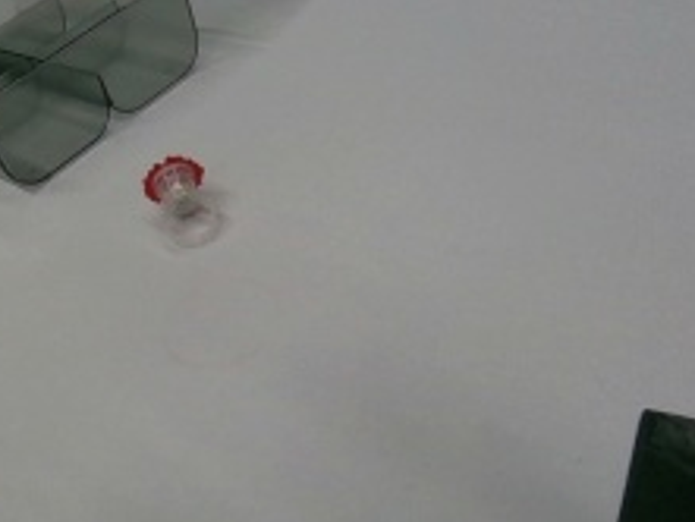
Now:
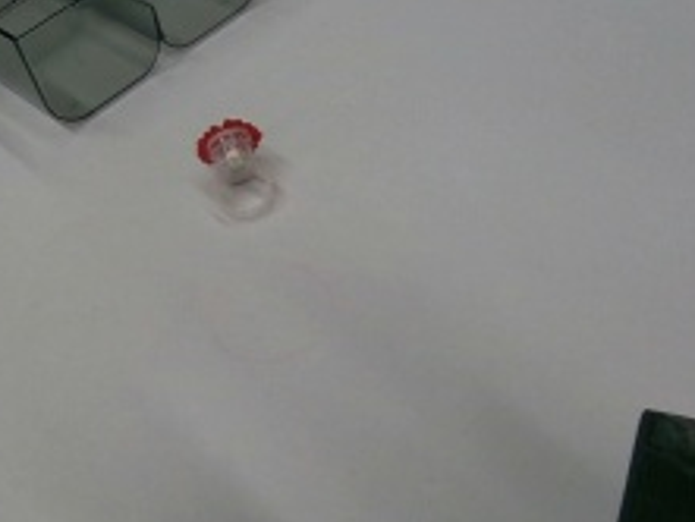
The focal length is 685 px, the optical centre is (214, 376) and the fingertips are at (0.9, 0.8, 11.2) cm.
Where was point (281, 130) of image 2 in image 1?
[225, 168]
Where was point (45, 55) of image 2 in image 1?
[5, 132]
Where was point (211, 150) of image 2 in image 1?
[156, 187]
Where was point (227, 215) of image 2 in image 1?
[177, 244]
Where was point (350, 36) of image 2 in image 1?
[284, 82]
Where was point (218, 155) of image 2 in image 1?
[163, 190]
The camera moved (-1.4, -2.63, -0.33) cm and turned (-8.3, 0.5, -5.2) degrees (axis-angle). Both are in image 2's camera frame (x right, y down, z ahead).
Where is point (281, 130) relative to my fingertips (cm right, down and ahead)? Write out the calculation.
Match in image 1: (225, 168)
Lens distortion: small
Corrected for the turn = (225, 168) rotated by (8.3, -0.5, 5.2) degrees = (244, 56)
Disparity in y = 56 - 130 = -74 px
Pixels from centre = 56 - 376 = -320 px
Depth = (focal length × move down - pixels from centre × move ahead) / disparity = (685 × (-2.63) - (-320) × (-0.33)) / (-74) = (-1801.55 - 105.6) / (-74) = -1907.15 / (-74) = 25.8 cm
Right of the camera = (x - centre x) × depth / focal length = (281 - 214) × 25.8 / 685 = 2.5 cm
Down from the camera = (y - centre y) × depth / focal length = (130 - 376) × 25.8 / 685 = -9.3 cm
Offset = (right, down, depth) - fingertips = (2.5, -9.3, 25.8) - (0.9, 0.8, 11.2) = (1.6, -10.1, 14.6) cm
Would the fingertips close on that exact spot? no
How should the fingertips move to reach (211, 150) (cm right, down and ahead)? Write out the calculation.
Match in image 1: (156, 187)
Lens distortion: small
Corrected for the turn = (156, 187) rotated by (8.3, -0.5, 5.2) degrees = (170, 70)
Disparity in y = 70 - 150 = -80 px
Pixels from centre = 70 - 376 = -306 px
Depth = (focal length × move down - pixels from centre × move ahead) / disparity = (685 × (-2.63) - (-306) × (-0.33)) / (-80) = (-1801.55 - 100.98) / (-80) = -1902.53 / (-80) = 23.8 cm
Right of the camera = (x - centre x) × depth / focal length = (211 - 214) × 23.8 / 685 = -0.1 cm
Down from the camera = (y - centre y) × depth / focal length = (150 - 376) × 23.8 / 685 = -7.9 cm
Offset = (right, down, depth) - fingertips = (-0.1, -7.9, 23.8) - (0.9, 0.8, 11.2) = (-1.0, -8.7, 12.6) cm
Would the fingertips close on that exact spot? no
